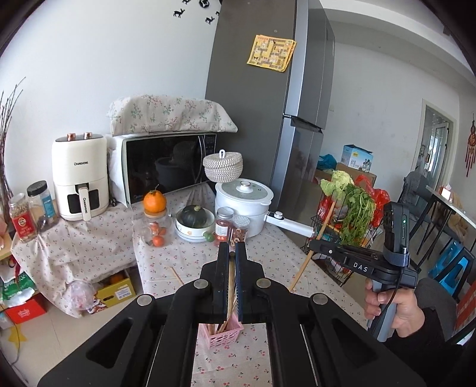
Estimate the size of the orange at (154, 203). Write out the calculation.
Physical span ≈ 8.0 cm
Endpoints: (150, 190), (158, 213)
Span in the image = √((158 - 150)² + (213 - 190)²) = 24 px
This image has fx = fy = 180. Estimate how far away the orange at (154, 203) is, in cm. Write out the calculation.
Distance from the camera = focal length × physical span / span in the image = 180 × 8.0 / 24 = 60.0 cm
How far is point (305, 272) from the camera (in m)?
0.601
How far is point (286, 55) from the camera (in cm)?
66.0
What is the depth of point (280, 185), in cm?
92.5
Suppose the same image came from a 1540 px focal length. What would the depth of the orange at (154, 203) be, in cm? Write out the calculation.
Distance from the camera = focal length × physical span / span in the image = 1540 × 8.0 / 24 = 513.3 cm
